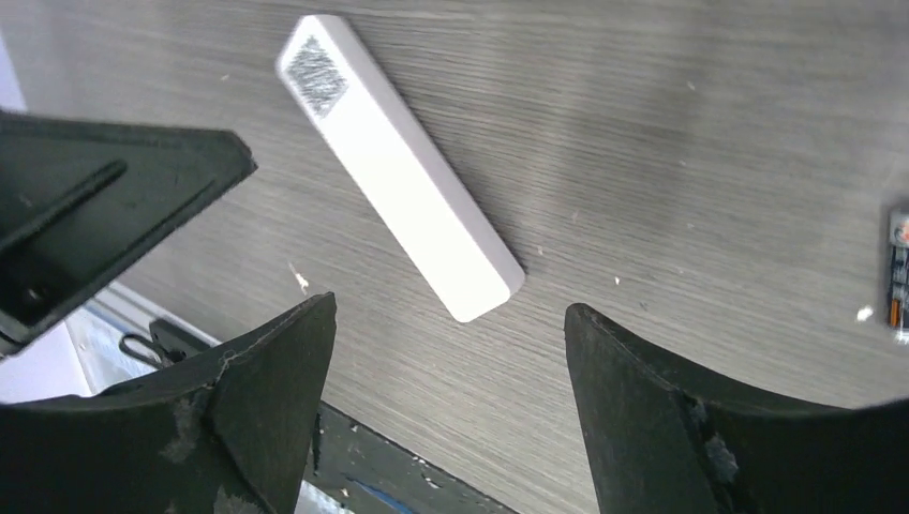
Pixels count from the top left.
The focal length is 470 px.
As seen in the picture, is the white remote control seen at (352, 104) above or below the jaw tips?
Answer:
above
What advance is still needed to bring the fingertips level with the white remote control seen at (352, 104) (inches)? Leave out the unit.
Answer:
3.8
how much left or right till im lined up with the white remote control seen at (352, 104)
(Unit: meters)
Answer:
left 0.043
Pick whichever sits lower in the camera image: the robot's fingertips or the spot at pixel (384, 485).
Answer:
the spot at pixel (384, 485)
